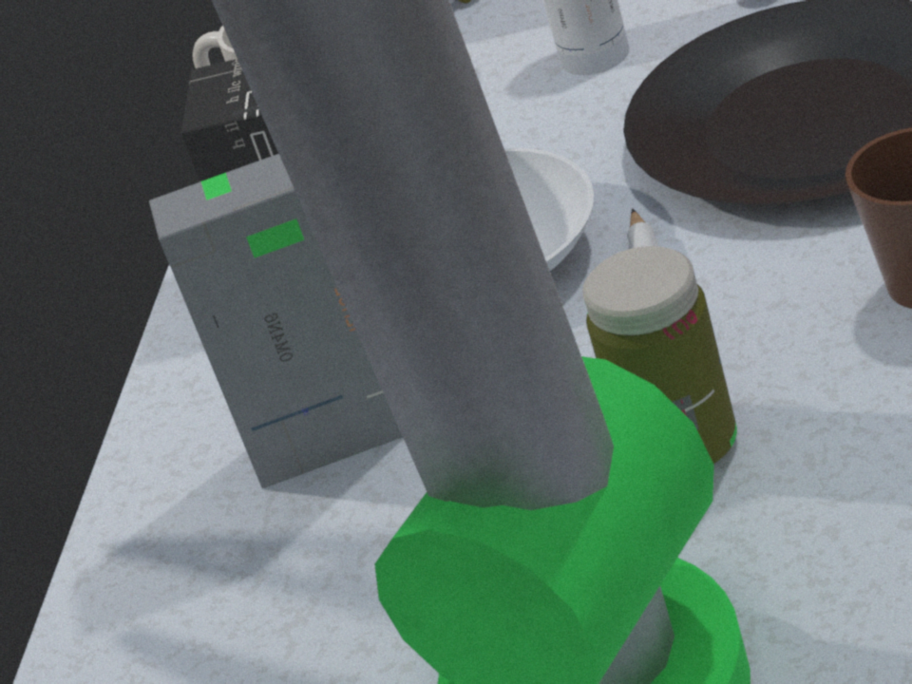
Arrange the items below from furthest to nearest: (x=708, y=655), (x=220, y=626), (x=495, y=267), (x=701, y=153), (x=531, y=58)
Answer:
(x=531, y=58) > (x=701, y=153) > (x=220, y=626) > (x=708, y=655) > (x=495, y=267)

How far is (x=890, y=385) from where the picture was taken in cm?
118.0

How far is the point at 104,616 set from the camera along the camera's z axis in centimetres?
119.7

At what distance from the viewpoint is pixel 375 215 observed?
85.8 centimetres

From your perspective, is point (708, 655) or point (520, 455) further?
point (708, 655)

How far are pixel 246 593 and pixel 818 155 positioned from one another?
0.434 metres

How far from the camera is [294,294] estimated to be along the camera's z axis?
118.4 cm

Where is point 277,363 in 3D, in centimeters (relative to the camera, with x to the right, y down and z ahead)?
(-9.3, 1.1, 120.4)

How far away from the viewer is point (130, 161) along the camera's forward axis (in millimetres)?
3250

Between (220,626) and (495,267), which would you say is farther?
(220,626)

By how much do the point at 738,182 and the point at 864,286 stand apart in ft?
0.408

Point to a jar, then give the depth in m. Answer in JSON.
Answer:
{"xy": [662, 335], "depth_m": 1.108}

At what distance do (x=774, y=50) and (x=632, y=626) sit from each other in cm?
58.0

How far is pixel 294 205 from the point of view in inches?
45.48

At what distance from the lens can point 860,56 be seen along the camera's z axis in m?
1.423

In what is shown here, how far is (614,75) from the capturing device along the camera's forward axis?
1.490 metres

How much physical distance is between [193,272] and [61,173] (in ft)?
7.102

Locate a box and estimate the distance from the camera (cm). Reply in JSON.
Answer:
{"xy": [272, 321], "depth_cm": 118.9}

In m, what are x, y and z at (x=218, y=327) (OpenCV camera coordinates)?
(-0.122, -0.008, 1.183)
